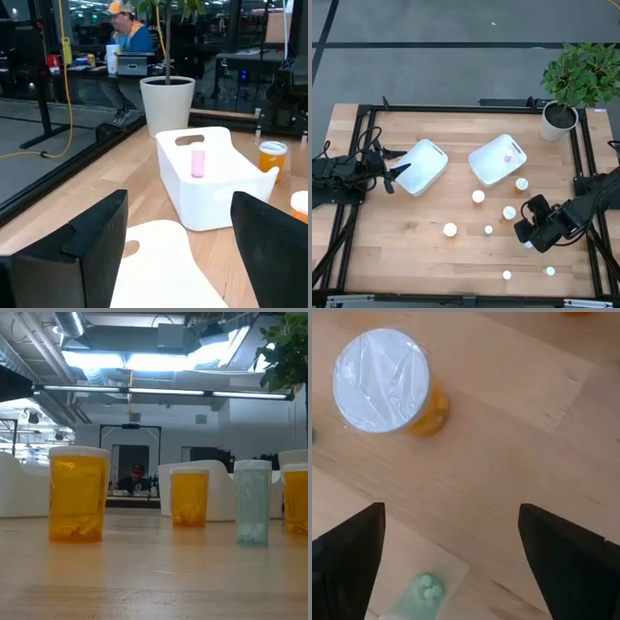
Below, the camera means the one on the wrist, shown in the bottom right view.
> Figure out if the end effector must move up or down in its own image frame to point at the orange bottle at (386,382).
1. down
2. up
2.
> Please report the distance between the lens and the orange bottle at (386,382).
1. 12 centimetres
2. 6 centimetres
1.
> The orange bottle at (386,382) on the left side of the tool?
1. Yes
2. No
1.
